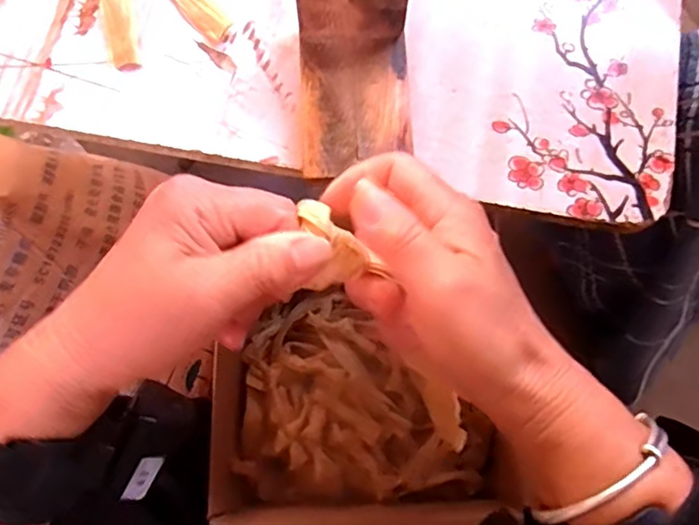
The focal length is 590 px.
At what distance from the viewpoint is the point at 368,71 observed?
0.339 meters

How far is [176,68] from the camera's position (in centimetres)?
35.8

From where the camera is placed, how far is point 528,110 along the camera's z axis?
350 mm

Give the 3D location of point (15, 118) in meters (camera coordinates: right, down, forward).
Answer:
(-0.203, -0.088, 0.352)

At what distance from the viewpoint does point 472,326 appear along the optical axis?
0.224 meters

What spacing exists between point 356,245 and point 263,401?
44.5cm

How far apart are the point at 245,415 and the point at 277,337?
3.67 inches

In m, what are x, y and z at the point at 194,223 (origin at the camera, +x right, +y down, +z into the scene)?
(-0.061, -0.015, 0.229)

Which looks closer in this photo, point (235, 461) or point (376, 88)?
point (376, 88)

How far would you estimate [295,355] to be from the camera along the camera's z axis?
0.677m

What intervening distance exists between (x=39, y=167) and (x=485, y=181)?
1.477 ft

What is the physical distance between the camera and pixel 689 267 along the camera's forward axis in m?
0.465

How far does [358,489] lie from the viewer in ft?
2.015

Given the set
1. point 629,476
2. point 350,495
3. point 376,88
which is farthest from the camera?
point 350,495

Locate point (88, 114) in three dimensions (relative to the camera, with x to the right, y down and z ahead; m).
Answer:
(-0.159, -0.091, 0.353)

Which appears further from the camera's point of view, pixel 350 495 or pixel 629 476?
pixel 350 495

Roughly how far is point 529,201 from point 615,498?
165 mm

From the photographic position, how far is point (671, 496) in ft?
0.747

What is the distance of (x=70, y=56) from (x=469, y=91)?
0.250 meters

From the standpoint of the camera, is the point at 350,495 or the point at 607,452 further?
the point at 350,495

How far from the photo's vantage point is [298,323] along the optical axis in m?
0.691

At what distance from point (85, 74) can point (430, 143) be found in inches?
8.61

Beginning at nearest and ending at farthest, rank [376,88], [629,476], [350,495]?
1. [629,476]
2. [376,88]
3. [350,495]
